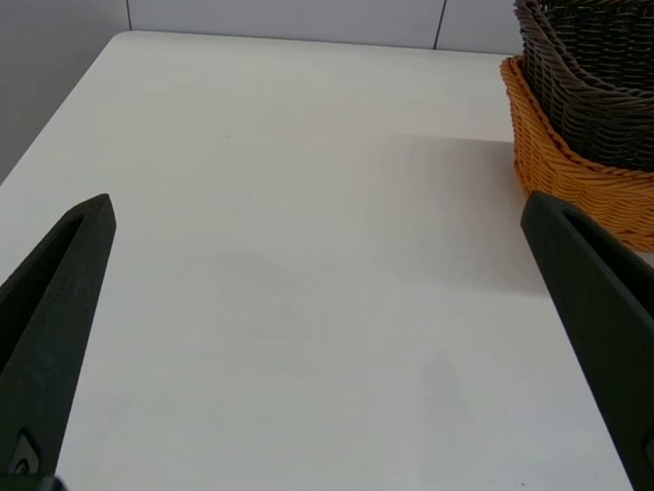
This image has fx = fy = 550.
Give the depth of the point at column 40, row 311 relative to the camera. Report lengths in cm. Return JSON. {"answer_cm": 8.2}
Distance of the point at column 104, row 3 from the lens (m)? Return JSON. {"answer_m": 0.649}
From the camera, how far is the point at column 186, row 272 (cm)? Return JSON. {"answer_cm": 37.6}
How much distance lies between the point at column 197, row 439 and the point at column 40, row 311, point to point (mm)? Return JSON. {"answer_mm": 227}
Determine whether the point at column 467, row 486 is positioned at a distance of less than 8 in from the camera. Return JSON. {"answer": false}
